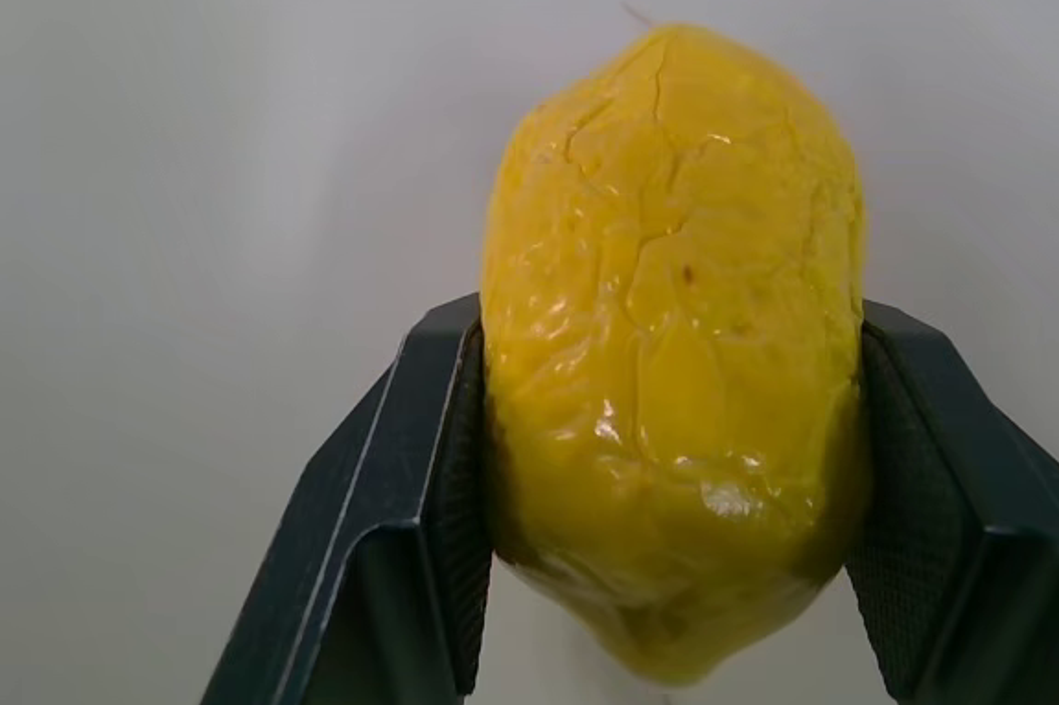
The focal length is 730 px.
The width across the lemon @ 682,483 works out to 38 mm.
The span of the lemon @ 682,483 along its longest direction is 74 mm.
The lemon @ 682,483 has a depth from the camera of 62 mm.
